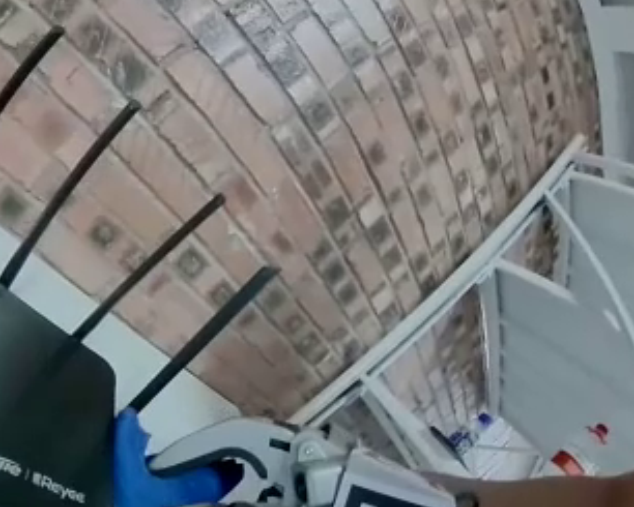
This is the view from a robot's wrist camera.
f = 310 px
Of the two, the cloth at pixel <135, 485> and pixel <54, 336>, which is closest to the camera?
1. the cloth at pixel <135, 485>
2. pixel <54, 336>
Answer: 1
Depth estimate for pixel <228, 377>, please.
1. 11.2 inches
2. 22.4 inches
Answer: 2
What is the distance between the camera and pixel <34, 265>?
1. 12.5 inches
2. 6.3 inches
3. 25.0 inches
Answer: 1
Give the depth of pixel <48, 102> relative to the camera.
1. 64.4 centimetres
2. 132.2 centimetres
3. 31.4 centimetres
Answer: 3
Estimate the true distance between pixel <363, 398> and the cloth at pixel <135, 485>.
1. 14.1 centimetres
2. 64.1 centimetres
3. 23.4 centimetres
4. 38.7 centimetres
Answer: 2
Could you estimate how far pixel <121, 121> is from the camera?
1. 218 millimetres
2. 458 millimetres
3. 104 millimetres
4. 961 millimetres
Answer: 1
